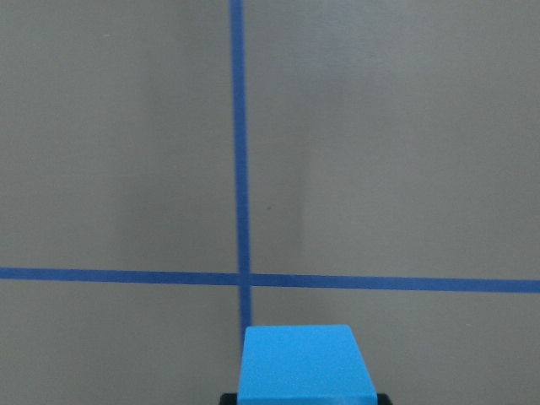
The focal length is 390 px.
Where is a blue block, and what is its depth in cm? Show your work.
Location: (293, 364)
Opposite edges: (241, 364), (364, 364)
Size in pixels = 364 - 241 = 123 px
Real size ~ 4.6 cm
Depth = focal length * real size / size in pixels = 390 * 4.6 / 123 = 14.6 cm
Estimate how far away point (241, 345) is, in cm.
31.4
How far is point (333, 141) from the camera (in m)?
0.29
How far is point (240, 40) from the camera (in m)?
0.29
